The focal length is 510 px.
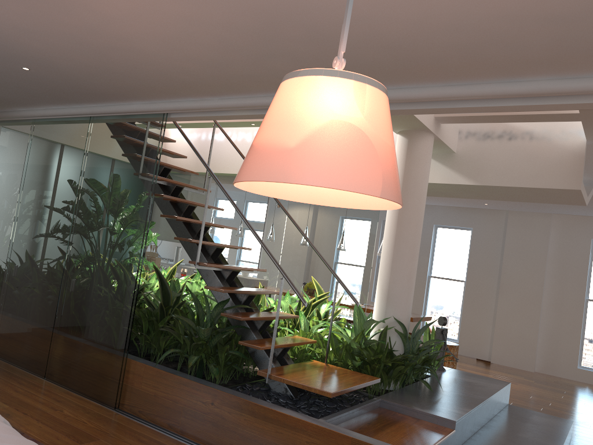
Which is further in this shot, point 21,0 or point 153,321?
point 153,321

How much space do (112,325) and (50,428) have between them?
2.80 ft

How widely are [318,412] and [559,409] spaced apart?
4092 millimetres

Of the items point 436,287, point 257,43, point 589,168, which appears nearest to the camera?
point 257,43

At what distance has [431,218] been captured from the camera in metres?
10.00

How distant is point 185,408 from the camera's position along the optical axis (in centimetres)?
356

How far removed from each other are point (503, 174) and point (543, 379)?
15.4ft

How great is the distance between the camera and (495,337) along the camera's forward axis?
8971mm

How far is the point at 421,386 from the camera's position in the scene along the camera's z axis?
452 cm

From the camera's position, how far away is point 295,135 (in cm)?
95

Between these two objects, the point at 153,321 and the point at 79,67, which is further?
the point at 153,321

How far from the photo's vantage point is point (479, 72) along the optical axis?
249 cm

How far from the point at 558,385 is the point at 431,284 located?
9.41 feet

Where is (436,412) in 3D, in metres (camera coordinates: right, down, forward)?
(1.01, 1.38, 3.72)

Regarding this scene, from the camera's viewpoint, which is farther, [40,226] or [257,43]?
[40,226]

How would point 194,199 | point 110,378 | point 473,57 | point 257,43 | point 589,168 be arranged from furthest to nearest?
point 194,199, point 589,168, point 110,378, point 257,43, point 473,57

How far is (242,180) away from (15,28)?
2518mm

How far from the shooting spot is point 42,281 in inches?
179

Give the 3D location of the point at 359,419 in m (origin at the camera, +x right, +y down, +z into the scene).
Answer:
(0.43, 1.33, 3.48)

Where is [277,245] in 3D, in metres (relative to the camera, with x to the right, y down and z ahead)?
(-0.23, 0.29, 6.26)

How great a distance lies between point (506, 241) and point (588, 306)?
1.63 metres

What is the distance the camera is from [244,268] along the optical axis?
4250 millimetres

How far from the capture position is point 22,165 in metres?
5.04
